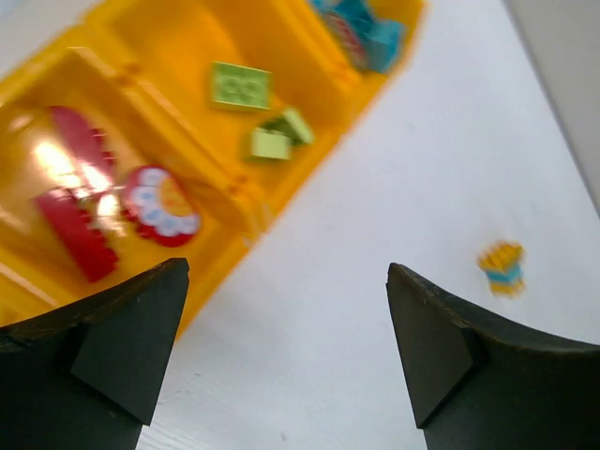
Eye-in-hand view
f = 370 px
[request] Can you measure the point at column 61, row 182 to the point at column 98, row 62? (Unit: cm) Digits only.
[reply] 9.8
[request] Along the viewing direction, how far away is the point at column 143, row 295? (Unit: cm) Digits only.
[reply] 11.0
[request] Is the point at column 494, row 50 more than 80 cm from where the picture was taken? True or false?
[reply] false
